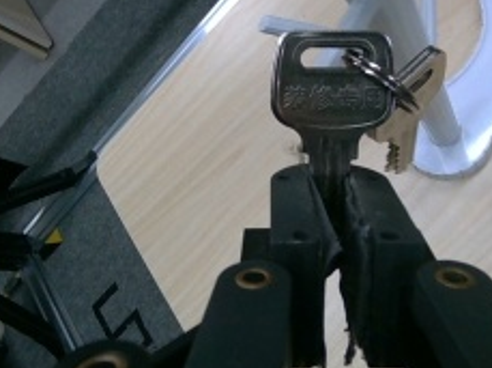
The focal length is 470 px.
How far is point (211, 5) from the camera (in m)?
1.139
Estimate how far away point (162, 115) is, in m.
0.404
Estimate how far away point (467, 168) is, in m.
0.277
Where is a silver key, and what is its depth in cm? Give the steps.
Pixel: (329, 102)
Endpoints: (280, 120), (385, 120)
Size in pixels = 385 - 280 = 105 px
Physical size ~ 2.3 cm
Distance = focal length * physical size / size in pixels = 470 * 2.3 / 105 = 10.3 cm
